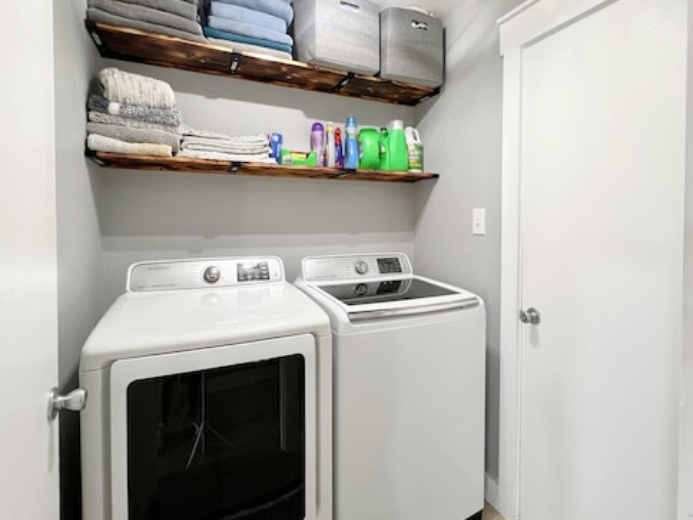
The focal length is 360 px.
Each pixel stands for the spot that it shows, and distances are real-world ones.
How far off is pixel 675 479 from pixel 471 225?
1.15 meters

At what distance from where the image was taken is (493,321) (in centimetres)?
168

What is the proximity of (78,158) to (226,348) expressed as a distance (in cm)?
88

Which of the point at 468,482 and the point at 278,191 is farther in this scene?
the point at 278,191

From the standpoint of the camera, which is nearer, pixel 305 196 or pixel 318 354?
pixel 318 354

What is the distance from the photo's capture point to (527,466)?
1.55 metres

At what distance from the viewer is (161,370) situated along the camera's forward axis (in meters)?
1.10

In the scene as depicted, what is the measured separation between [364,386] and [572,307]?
83cm

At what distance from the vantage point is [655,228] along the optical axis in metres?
1.01

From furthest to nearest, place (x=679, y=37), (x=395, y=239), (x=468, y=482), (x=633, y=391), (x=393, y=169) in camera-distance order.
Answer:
(x=395, y=239) > (x=393, y=169) > (x=468, y=482) > (x=633, y=391) > (x=679, y=37)

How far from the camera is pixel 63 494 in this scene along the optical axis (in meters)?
1.26

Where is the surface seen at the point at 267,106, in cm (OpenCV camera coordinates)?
(-43, -85, 195)

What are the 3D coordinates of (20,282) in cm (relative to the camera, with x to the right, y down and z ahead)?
(-54, 3, 66)

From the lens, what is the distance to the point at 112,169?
5.74ft

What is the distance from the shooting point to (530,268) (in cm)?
146

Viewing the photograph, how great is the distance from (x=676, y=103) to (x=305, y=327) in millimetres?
1320

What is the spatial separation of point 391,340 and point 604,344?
0.74 m

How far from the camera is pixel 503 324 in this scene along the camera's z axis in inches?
62.9

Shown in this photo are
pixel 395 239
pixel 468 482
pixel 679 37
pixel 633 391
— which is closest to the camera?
pixel 679 37

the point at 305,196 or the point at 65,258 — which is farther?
the point at 305,196

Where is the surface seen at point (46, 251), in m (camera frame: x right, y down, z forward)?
(-0.61, -0.02, 0.80)

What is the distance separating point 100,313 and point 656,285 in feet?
7.22

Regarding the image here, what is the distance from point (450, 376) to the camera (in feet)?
4.89
